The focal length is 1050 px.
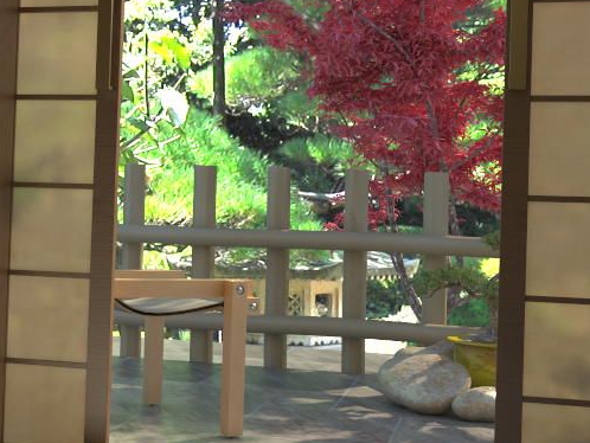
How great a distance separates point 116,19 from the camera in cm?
287

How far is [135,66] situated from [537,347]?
6624mm

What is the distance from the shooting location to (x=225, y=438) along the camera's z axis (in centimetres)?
361

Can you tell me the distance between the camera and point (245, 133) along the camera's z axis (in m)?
8.91

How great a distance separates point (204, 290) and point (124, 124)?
541 cm

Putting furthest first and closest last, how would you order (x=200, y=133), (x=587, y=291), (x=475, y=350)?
(x=200, y=133) > (x=475, y=350) > (x=587, y=291)

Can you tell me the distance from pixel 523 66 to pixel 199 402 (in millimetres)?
2216

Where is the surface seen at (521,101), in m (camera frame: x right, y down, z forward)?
(0.56, -0.30, 2.68)

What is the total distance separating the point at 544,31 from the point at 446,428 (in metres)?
1.81

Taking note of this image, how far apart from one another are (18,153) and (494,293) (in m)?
2.24

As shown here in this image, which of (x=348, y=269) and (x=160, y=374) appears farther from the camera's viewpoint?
(x=348, y=269)

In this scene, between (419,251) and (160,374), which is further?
(419,251)

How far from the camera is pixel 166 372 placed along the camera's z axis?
5.06 m

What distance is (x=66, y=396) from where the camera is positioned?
2.91 m

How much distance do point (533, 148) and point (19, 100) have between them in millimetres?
1412

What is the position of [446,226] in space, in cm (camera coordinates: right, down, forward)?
(75, 3, 531)

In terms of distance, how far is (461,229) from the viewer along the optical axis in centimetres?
885

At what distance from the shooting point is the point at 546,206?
2678mm

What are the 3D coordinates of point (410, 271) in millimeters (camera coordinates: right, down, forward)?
(955, 418, 8892)

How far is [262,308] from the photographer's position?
8918 millimetres

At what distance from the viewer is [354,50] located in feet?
19.1

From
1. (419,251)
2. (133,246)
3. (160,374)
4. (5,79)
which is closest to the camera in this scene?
(5,79)

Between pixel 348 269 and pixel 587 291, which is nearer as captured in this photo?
pixel 587 291
